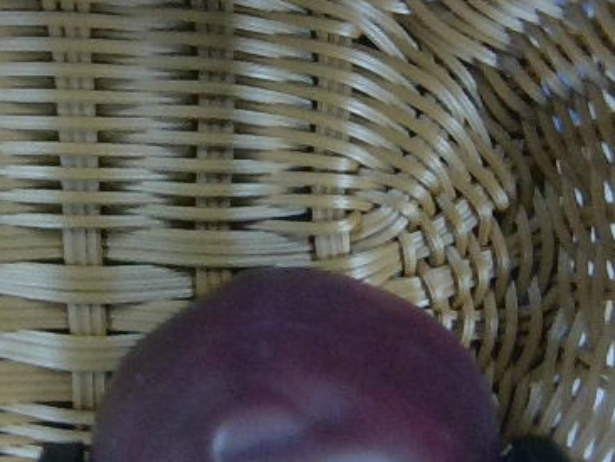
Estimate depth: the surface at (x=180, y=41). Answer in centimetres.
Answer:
17.3 cm
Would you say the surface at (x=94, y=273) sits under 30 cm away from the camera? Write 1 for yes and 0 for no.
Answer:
1
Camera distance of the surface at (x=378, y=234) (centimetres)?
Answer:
19.3 cm
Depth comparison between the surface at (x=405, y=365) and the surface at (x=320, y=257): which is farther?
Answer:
The surface at (x=320, y=257)
